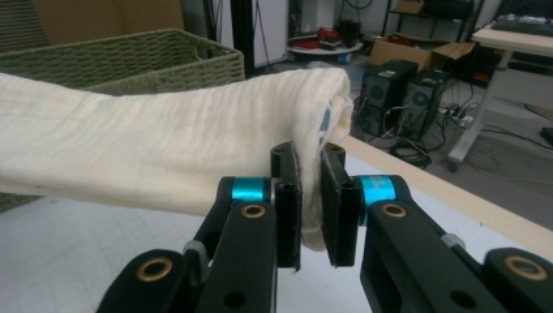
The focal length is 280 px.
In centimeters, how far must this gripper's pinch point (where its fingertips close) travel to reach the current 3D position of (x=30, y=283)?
30.5

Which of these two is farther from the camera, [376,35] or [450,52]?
[376,35]

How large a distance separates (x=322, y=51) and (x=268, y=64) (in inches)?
24.53

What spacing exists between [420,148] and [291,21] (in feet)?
6.671

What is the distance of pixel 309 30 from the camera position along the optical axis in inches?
119.58

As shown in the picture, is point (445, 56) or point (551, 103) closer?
point (551, 103)

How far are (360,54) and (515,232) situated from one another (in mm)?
3138

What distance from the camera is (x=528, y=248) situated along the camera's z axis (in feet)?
1.018

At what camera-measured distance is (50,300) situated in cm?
25.1

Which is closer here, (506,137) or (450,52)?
(506,137)

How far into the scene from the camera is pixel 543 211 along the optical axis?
1.250 meters

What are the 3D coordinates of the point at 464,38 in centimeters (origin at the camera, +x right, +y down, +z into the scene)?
(170.6, -106.3, 254.1)

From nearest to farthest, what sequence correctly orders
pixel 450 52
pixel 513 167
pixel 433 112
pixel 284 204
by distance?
pixel 284 204 → pixel 513 167 → pixel 433 112 → pixel 450 52

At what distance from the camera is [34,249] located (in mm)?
294

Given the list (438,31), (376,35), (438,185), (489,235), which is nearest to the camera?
(489,235)

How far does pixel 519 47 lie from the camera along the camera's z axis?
1.014 meters

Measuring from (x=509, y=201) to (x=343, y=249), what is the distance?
1.619 meters

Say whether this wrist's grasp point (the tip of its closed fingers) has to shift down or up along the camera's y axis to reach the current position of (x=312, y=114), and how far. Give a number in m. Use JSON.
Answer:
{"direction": "up", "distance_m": 0.021}

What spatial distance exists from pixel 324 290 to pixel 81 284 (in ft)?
0.742

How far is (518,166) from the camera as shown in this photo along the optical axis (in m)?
1.503

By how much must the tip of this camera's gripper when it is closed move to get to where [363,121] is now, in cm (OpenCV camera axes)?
(52.4, -21.5, 162.2)

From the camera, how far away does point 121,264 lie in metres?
0.281

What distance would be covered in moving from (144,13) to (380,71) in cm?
143.8

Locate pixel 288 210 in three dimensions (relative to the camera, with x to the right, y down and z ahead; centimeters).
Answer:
(0.3, 1.4, 7.4)

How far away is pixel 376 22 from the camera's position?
10.236 feet

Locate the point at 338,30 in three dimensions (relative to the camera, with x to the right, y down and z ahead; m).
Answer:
(0.673, -1.355, 3.052)

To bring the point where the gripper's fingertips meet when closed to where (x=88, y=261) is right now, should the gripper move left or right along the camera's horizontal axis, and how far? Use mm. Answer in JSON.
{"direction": "left", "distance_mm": 198}
